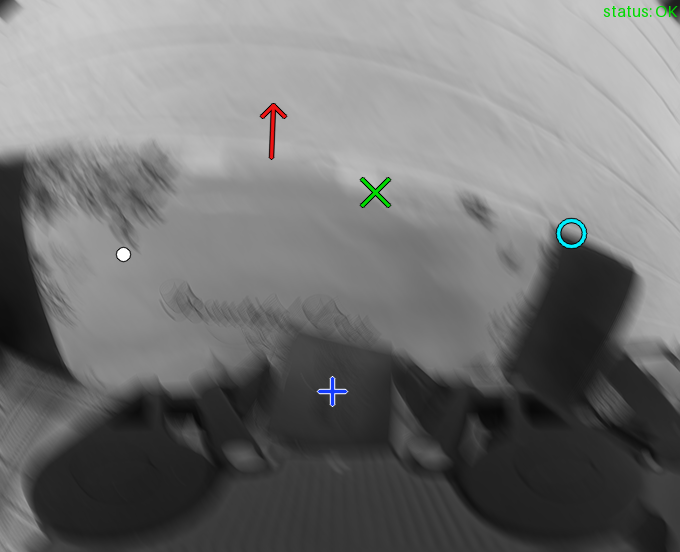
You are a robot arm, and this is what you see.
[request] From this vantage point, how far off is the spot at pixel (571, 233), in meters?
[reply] The depth is 0.26 m.
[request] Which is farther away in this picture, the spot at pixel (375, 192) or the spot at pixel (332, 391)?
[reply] The spot at pixel (375, 192).
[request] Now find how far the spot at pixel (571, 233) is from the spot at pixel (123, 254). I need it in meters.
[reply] It comes to 0.42 m.
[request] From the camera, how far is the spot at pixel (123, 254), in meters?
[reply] Looks like 0.21 m.
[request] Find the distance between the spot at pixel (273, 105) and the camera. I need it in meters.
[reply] 0.20 m, roughly.
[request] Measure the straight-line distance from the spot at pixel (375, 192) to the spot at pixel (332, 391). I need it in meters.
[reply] Estimated: 0.14 m.
